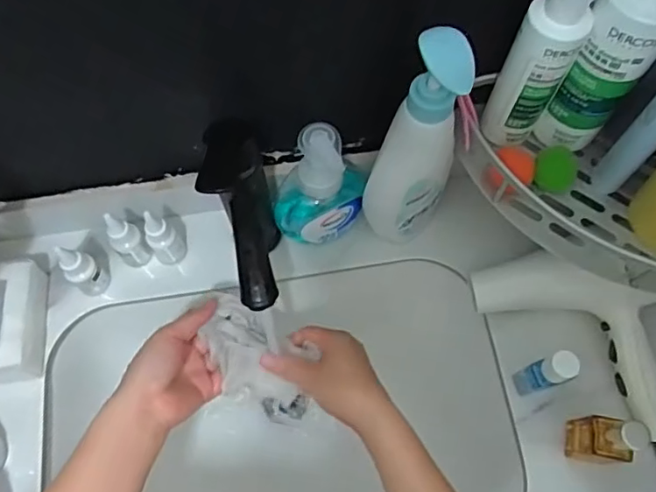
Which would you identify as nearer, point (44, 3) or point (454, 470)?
point (44, 3)

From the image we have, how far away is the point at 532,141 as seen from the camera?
0.50 metres

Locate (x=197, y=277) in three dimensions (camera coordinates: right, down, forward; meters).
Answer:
(-0.143, 0.035, 0.623)

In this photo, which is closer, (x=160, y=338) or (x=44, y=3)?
(x=44, y=3)

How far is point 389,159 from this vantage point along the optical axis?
1.563ft

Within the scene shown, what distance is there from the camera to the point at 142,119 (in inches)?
20.08

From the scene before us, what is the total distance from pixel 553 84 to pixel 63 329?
0.51 metres

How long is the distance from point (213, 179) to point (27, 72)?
0.553 feet

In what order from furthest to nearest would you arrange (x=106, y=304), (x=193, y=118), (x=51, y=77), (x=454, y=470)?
(x=454, y=470)
(x=106, y=304)
(x=193, y=118)
(x=51, y=77)

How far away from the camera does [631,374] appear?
516mm

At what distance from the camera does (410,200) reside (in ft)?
1.66

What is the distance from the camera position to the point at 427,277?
749mm

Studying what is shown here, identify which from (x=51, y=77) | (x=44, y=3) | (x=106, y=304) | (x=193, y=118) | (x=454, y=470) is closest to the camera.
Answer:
(x=44, y=3)

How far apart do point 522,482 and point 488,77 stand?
14.41 inches

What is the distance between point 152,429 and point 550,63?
1.308 feet

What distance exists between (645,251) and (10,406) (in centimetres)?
59.7

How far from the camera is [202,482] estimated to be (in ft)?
2.00

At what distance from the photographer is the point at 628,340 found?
0.52 meters

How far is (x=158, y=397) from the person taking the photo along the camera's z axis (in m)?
0.44

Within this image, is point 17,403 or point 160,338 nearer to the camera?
point 160,338

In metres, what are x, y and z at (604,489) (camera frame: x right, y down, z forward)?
(0.247, 0.218, 0.507)

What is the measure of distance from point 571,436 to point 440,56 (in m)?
0.36

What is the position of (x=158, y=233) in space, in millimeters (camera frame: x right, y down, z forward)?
(-163, -12, 543)
